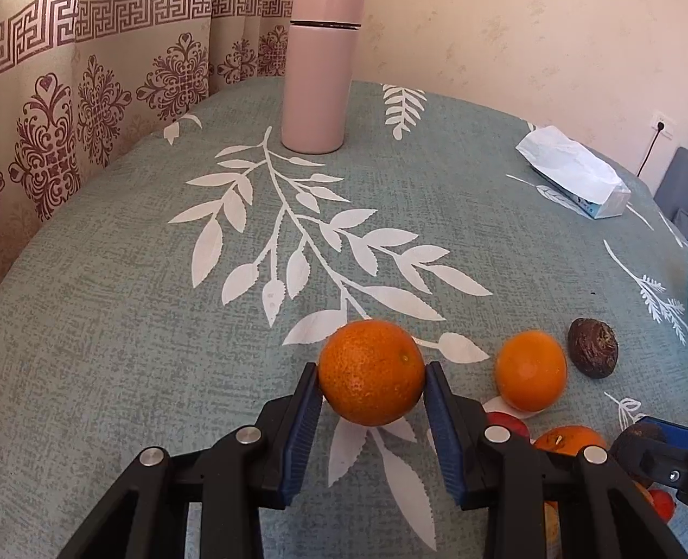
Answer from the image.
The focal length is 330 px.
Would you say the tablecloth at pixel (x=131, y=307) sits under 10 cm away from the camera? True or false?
False.

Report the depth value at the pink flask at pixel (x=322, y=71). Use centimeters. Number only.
25.2

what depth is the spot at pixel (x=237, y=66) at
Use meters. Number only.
0.461

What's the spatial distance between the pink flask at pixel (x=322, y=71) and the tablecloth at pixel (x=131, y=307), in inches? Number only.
9.4

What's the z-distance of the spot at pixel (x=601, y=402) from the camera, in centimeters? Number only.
14.4

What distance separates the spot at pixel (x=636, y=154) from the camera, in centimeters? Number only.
98.0

